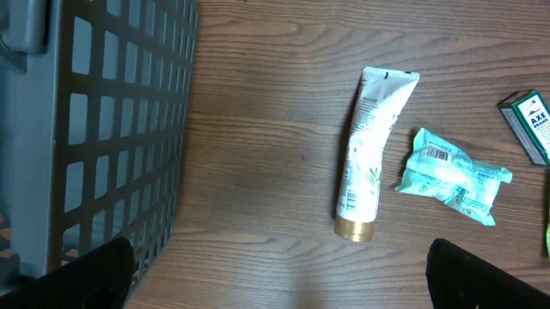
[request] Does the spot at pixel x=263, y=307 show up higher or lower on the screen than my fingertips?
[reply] lower
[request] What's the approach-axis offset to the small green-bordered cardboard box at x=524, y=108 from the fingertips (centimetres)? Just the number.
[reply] 24.1
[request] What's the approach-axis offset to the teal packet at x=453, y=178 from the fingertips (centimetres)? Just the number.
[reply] 20.6
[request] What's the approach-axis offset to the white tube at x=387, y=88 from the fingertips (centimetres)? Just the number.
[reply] 23.9
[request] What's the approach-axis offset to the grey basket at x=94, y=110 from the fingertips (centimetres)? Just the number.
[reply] 7.8
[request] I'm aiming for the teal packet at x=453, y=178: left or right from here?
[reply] right
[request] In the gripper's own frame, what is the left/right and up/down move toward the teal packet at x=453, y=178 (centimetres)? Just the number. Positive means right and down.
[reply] 20.6, 9.4
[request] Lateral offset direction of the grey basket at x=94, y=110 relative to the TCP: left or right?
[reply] left
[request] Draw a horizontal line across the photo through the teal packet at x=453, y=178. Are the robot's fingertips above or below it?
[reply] below
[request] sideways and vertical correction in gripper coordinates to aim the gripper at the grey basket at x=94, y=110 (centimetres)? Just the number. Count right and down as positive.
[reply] -10.0, -2.7
